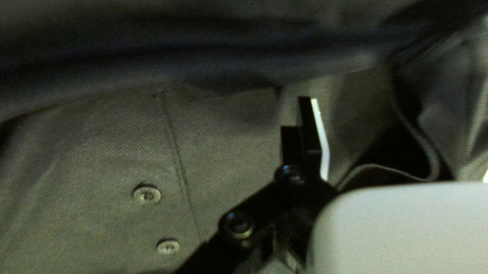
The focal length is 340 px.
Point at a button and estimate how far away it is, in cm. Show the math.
Position in the image: (147, 195)
Endpoints: (133, 195), (160, 195)
Size in pixels = 160 − 133 = 27 px
Real size ≈ 1.2 cm
Distance from the camera = focal length × real size ÷ size in pixels = 340 × 1.2 ÷ 27 = 15.1 cm
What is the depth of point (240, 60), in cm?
12.1
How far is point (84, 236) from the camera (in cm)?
15.8
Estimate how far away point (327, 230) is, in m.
0.07
